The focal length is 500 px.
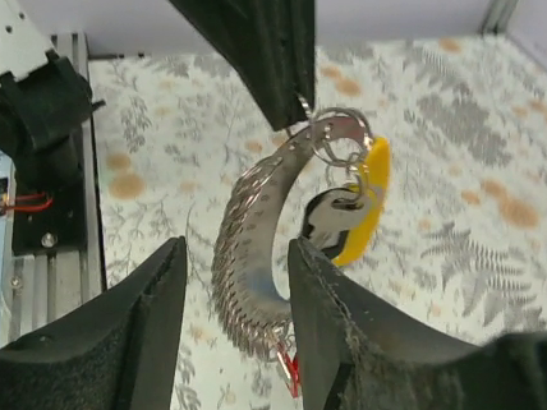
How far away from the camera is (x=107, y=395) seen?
2.48 inches

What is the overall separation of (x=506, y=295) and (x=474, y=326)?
56mm

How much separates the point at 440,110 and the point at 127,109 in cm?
43.0

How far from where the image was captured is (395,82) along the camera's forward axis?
0.745 meters

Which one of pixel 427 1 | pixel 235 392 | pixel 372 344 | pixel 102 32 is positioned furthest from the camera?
pixel 427 1

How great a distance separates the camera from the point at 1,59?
394 mm

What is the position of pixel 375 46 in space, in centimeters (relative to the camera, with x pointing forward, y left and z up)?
(80.5, -16.2, 25.6)

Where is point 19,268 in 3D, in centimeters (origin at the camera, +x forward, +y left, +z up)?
(46.1, 24.1, -6.1)

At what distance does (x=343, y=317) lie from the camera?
0.087 metres

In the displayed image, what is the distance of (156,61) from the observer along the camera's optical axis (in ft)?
2.317

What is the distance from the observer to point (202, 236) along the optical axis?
515 millimetres

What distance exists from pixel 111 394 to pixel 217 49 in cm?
14.3

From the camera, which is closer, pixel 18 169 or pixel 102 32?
pixel 18 169

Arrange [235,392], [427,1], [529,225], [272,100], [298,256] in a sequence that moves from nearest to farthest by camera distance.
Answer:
1. [298,256]
2. [272,100]
3. [235,392]
4. [529,225]
5. [427,1]

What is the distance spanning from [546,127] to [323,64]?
325 mm

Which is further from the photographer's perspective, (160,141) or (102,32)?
(102,32)

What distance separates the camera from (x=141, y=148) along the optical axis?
23.04 inches

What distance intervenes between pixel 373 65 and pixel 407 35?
0.640ft

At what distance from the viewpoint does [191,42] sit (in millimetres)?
799

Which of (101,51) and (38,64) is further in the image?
(101,51)

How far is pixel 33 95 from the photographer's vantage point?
41.5cm

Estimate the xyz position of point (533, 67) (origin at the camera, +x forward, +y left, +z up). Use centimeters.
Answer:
(82.4, -42.0, 22.5)

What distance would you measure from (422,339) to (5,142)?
455 millimetres
